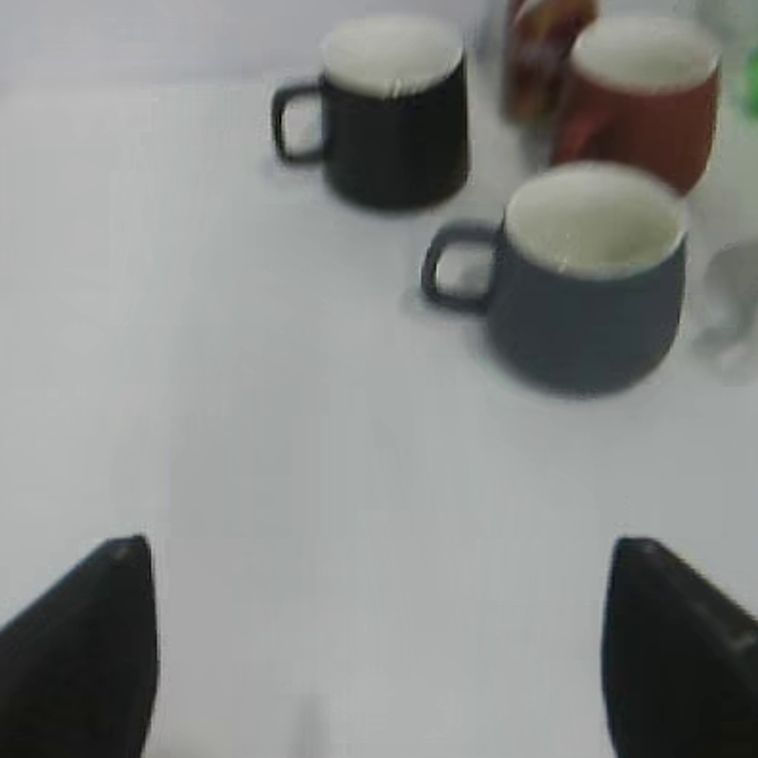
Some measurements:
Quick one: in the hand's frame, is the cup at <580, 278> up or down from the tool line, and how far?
Down 3.8 centimeters.
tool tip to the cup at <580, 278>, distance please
29.1 centimeters.
